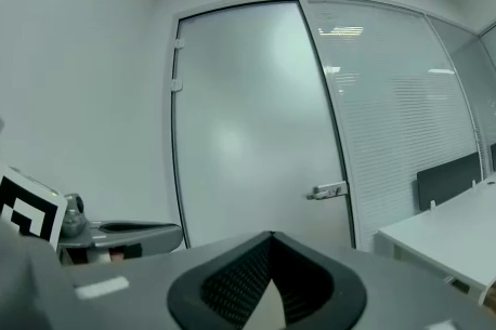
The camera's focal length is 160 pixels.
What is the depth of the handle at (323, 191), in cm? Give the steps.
True size: about 19.1 cm
Endpoints: (308, 194), (347, 188)
Apparent size = sqrt((347 - 308)^2 + (194 - 188)^2) = 39 px
Depth = focal length * true size / apparent size = 160 * 19.1 / 39 = 78.4 cm
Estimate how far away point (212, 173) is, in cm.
77.7
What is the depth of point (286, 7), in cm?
88.9
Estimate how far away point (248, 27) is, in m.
0.870
